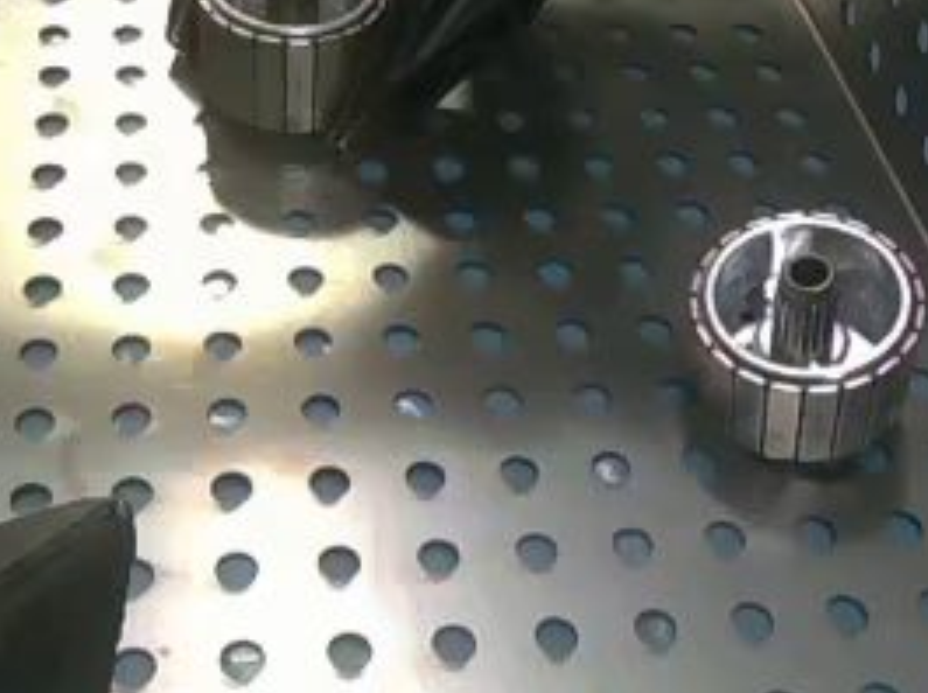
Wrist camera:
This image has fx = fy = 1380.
How broad is the ribbed shiny metal roller at [810, 295]?
3.4 cm

Please tell me the depth of the ribbed shiny metal roller at [810, 295] as seen from the camera.
20.7 cm

